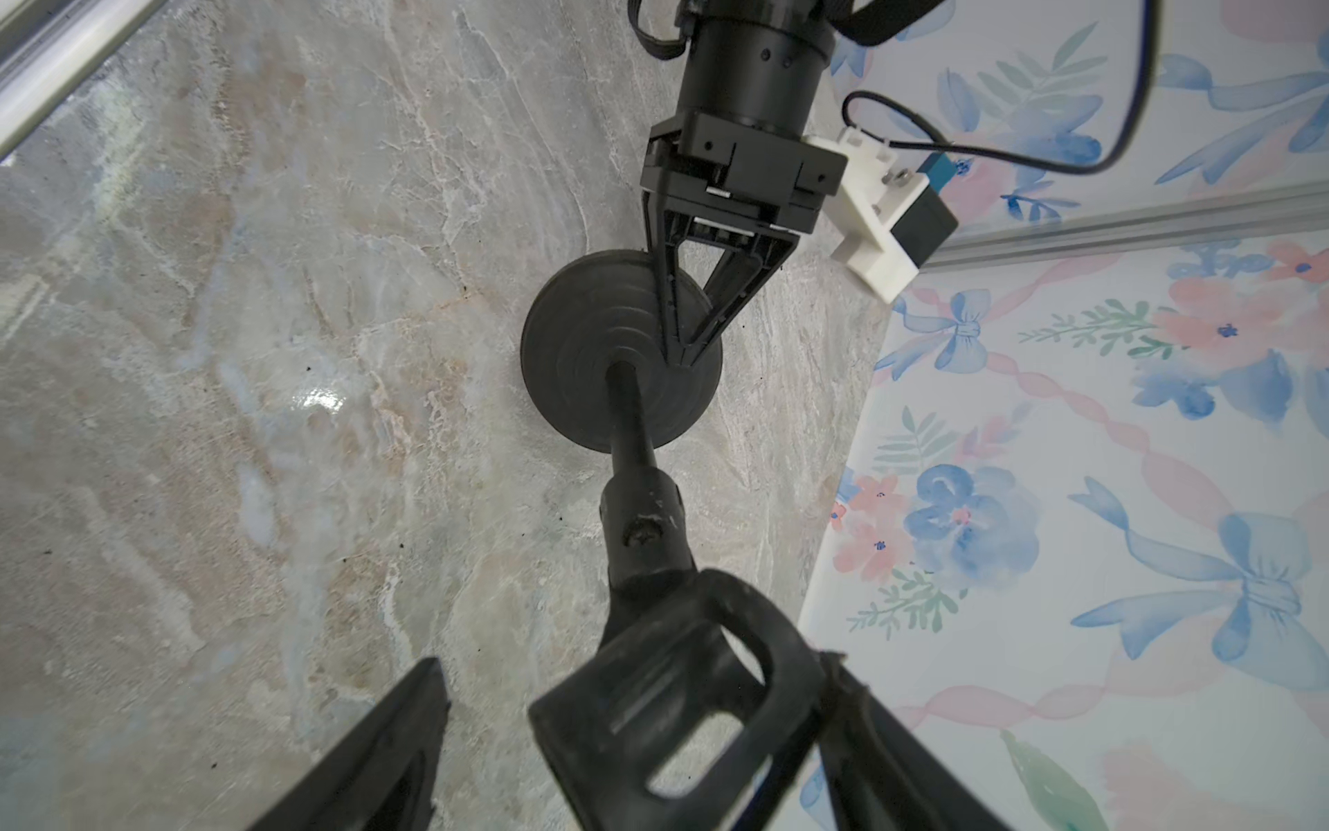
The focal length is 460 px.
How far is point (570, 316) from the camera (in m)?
0.235
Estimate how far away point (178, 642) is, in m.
0.203
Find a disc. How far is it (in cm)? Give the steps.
Pixel: (592, 321)
Edge pixels: (549, 280), (678, 435)
Span in the image = sqrt((678 - 549)^2 + (435 - 280)^2) = 202 px
Physical span ≈ 10.7 cm
Distance = focal length * physical span / span in the image = 460 * 10.7 / 202 = 24.4 cm
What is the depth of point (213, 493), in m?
0.206
